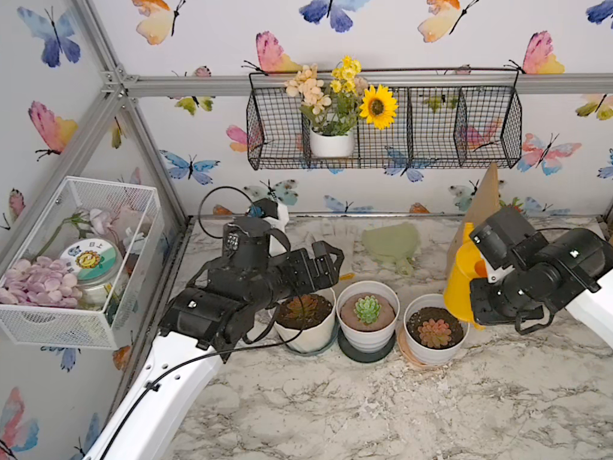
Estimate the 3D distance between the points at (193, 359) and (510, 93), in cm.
81.0
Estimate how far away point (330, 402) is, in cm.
91.1
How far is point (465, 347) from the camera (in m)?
0.99
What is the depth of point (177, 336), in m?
0.48
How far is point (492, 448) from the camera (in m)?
0.85
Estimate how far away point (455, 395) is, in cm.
92.1
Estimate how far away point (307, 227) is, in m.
1.23
